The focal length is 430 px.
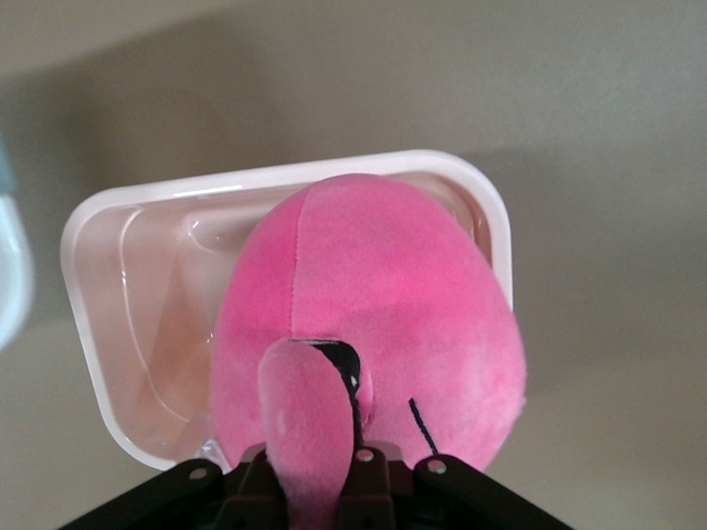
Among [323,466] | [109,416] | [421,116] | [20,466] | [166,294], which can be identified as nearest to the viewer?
[323,466]

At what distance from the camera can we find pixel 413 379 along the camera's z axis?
0.18 metres

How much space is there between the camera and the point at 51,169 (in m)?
0.46

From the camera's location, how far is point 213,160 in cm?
43.1

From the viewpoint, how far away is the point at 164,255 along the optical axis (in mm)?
424

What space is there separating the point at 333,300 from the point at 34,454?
0.60 m

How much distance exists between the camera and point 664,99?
362 mm

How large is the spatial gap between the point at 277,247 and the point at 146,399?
27.7 centimetres

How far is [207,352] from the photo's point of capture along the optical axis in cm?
46.5

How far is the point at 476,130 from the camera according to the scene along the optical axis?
1.279 feet

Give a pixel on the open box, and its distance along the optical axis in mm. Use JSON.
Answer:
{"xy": [122, 287], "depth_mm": 368}

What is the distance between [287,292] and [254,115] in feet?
0.95

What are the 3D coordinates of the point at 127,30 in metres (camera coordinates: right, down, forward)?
(-0.223, -0.231, 0.412)

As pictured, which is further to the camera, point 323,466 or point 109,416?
point 109,416

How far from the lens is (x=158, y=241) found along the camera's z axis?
415 mm

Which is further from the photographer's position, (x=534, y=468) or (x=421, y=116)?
(x=534, y=468)

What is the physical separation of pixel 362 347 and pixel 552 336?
31.4 centimetres

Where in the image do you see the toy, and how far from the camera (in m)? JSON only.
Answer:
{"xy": [376, 320], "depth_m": 0.184}

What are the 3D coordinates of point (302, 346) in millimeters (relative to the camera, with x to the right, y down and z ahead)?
(-18, 27, 143)
